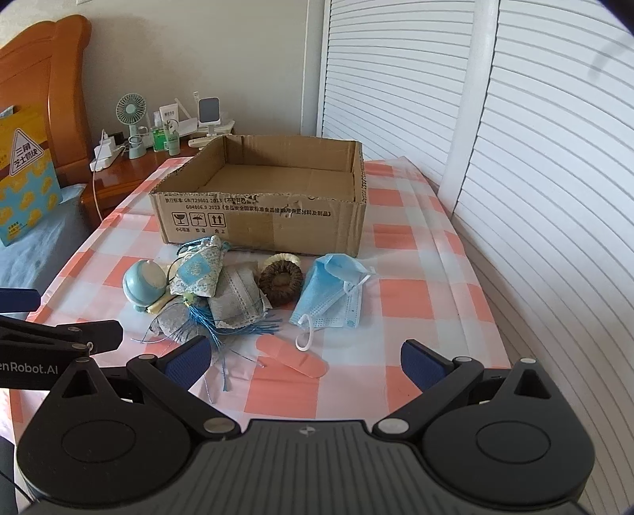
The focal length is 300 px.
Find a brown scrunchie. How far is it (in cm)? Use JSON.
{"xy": [280, 281], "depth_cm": 29.5}
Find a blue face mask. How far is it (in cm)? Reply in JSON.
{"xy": [329, 301], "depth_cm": 27.9}
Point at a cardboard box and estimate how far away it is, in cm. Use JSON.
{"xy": [289, 217], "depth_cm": 31.1}
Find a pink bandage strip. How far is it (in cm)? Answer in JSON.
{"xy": [307, 363], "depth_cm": 24.2}
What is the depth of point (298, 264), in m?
0.322
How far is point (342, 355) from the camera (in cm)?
24.9
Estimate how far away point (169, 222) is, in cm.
32.9
